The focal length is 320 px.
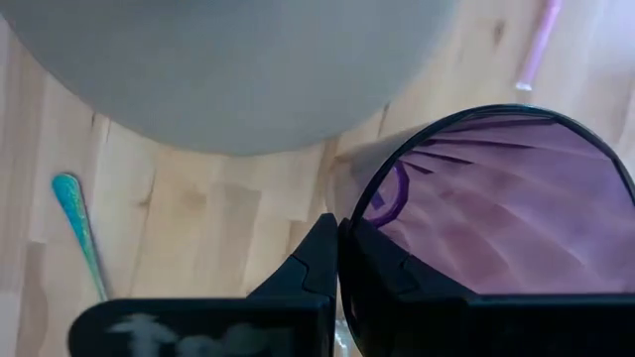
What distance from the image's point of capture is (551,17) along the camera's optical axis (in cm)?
28.1

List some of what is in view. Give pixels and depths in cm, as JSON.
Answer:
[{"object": "spoon", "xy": [79, 228], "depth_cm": 26.3}]

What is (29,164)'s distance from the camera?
25.3cm

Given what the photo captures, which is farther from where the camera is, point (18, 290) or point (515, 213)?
point (18, 290)

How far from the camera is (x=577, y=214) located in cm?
12.4

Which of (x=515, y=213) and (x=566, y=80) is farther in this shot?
(x=566, y=80)

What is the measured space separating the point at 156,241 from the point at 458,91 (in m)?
0.292

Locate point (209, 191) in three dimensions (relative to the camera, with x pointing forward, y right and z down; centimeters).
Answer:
(27.1, -8.9, 1.3)

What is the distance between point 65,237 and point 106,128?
0.098 metres

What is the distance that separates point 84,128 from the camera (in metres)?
0.253

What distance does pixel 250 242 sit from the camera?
28.2 cm

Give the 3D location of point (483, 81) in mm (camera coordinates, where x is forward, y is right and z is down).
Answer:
(283, 149, -83)

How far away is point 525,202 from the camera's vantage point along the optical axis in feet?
0.434

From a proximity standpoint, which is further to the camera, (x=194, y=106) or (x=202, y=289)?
(x=202, y=289)

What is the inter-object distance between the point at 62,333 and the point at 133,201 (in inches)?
5.25

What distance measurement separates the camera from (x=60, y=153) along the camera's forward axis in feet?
0.833

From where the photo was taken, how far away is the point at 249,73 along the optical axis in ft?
0.851

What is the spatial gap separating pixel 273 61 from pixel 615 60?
312 mm
